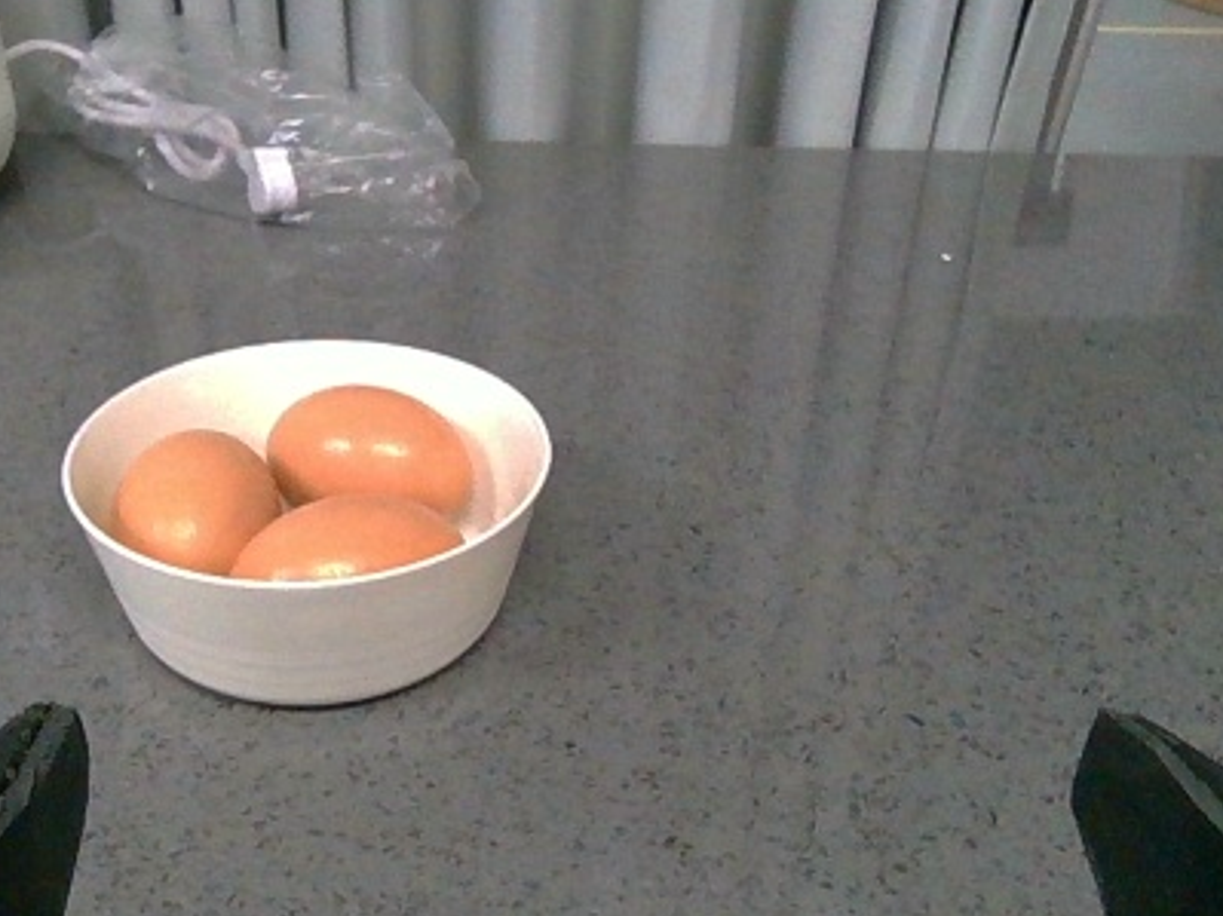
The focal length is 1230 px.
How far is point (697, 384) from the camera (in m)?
0.440
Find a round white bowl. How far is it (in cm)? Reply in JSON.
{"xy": [326, 641], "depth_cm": 26.5}
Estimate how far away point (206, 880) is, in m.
0.244
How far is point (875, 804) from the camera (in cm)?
26.4
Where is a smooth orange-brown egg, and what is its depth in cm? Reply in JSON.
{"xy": [354, 534], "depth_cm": 27.4}
